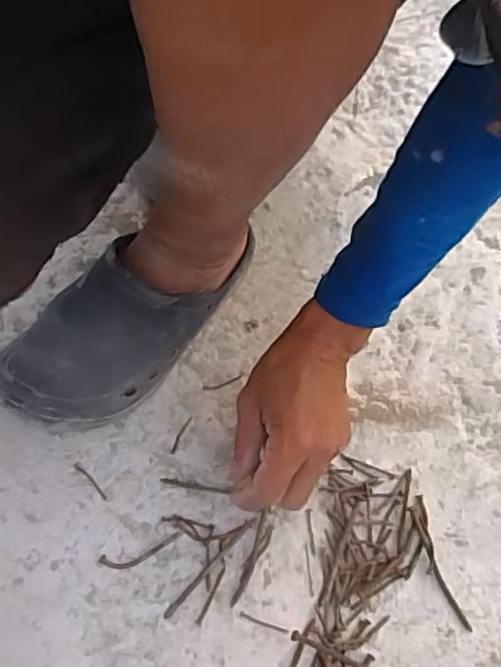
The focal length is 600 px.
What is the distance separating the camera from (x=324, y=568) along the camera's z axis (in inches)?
18.36

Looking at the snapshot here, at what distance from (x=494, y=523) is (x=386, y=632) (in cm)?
12.9

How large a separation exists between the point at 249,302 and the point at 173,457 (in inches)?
6.70

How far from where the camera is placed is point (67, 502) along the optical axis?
44.5 cm

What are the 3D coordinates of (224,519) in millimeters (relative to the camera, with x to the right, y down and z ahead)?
(-23, 150, 467)

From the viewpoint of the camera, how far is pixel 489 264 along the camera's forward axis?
25.43 inches

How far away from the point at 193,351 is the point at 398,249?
0.201m

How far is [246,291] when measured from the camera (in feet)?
1.893

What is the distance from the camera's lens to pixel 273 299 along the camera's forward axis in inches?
23.07

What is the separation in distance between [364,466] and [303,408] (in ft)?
0.418

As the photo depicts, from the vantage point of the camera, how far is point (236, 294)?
1.874 ft

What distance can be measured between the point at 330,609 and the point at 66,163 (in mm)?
369

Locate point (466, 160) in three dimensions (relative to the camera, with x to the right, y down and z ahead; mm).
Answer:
(119, -97, 383)

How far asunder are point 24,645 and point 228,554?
0.542ft

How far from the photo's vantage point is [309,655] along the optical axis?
1.424ft

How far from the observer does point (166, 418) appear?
498mm

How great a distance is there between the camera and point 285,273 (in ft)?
1.981

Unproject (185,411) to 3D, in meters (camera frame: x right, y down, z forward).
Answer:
(-0.059, 0.070, 0.505)
